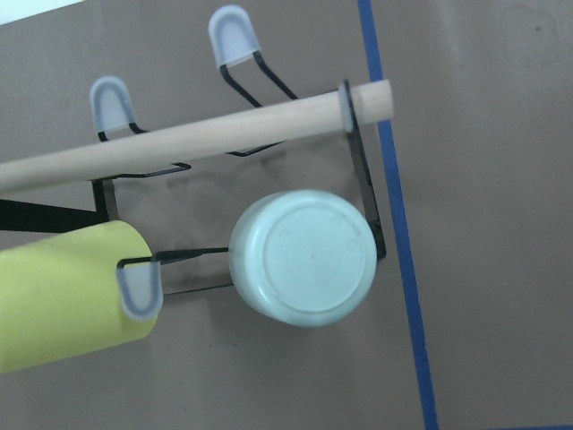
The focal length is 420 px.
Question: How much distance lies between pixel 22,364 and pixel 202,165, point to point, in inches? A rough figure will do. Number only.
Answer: 8

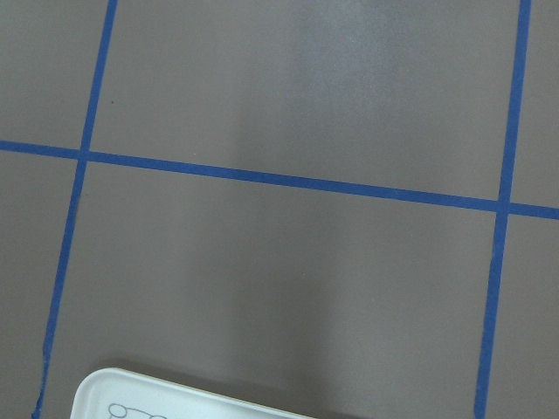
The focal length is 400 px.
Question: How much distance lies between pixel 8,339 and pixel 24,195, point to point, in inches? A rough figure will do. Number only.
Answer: 5

